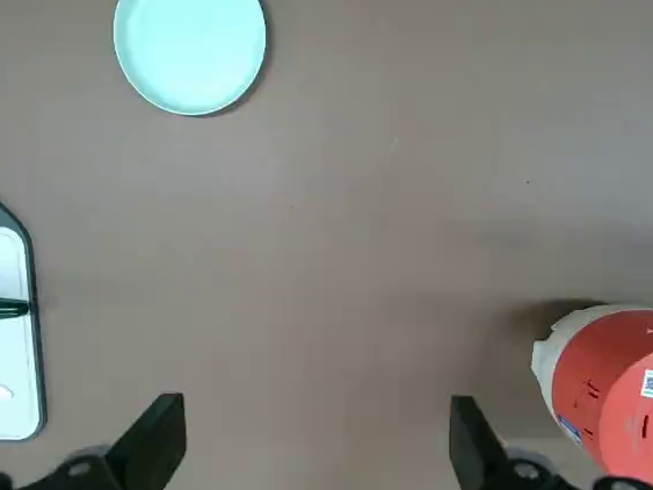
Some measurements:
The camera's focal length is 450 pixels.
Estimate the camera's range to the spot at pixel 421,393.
~60.5 cm
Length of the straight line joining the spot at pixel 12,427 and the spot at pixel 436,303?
~62.8 cm
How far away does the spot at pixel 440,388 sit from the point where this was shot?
~60.2 cm
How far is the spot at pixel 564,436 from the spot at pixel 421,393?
~20.7 cm
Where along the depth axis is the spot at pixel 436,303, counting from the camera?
~58.8 cm
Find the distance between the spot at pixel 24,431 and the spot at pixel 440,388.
~59.4 cm
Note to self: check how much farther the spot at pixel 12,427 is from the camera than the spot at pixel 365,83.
~9.1 cm
